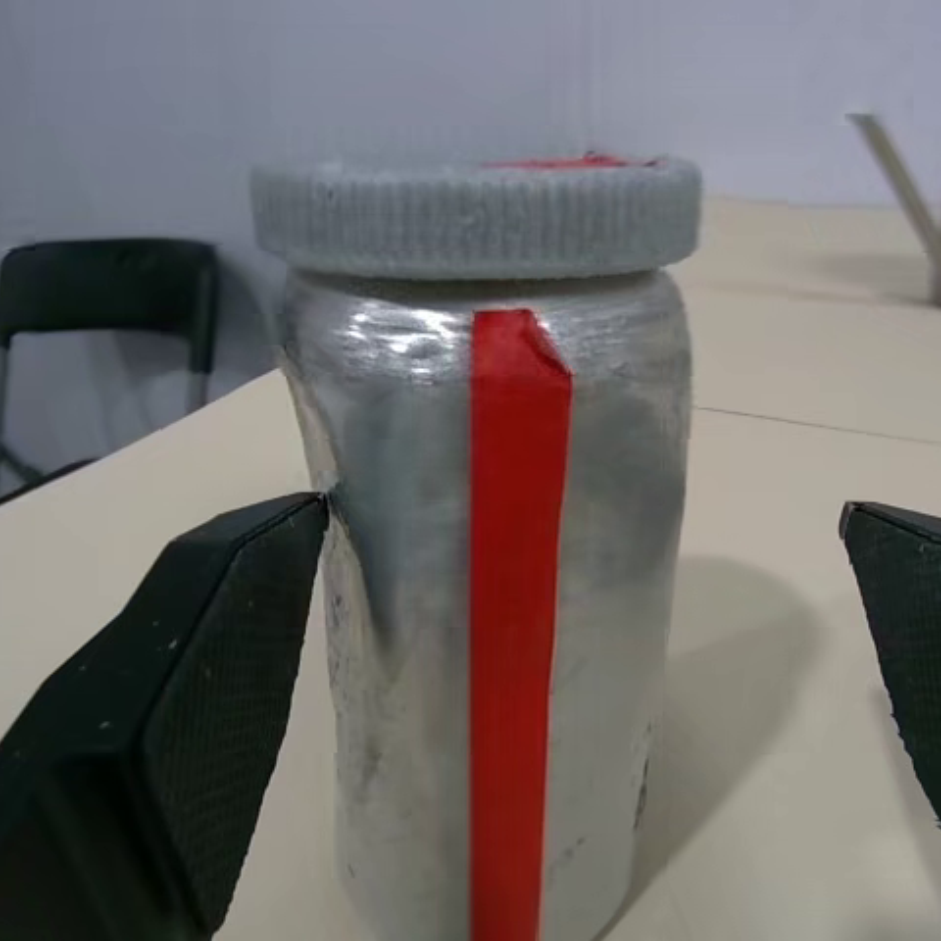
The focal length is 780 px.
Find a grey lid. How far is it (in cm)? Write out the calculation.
Pixel: (587, 216)
Edges: (475, 165), (478, 276)
Span in the image = √((478 - 475)² + (276 - 165)²) = 111 px
Actual span ≈ 1.1 cm
Distance = focal length · actual span / span in the image = 780 · 1.1 / 111 = 7.7 cm
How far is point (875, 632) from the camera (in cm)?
9.6
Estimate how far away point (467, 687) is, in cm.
9.3
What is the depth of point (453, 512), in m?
0.085
